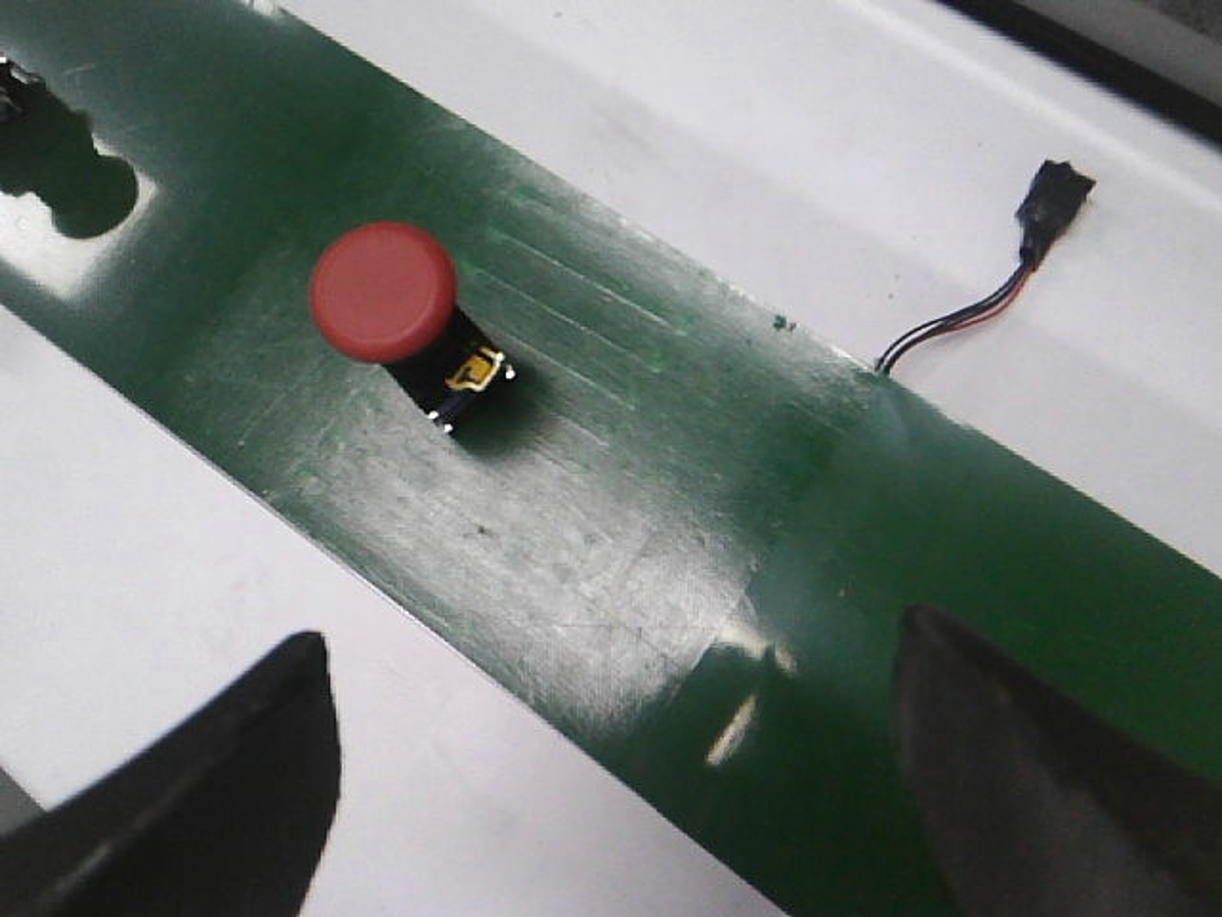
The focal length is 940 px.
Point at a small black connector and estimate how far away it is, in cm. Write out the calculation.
Position in the image: (1058, 191)
Edge pixels: (1020, 248), (1073, 169)
Apparent size = √((1073 - 1020)² + (248 - 169)²) = 95 px
Real size ≈ 3.5 cm
Distance = focal length · real size / apparent size = 940 · 3.5 / 95 = 34.6 cm
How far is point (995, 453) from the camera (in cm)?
28.2
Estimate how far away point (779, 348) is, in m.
0.30
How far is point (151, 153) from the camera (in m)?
0.34
